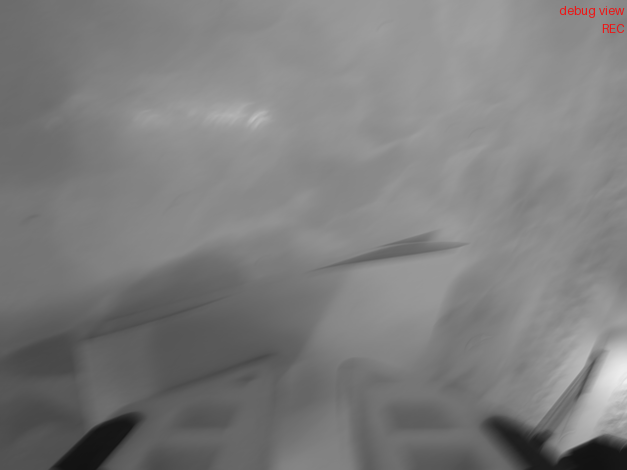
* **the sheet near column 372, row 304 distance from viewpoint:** 0.10 meters
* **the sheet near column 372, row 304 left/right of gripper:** right
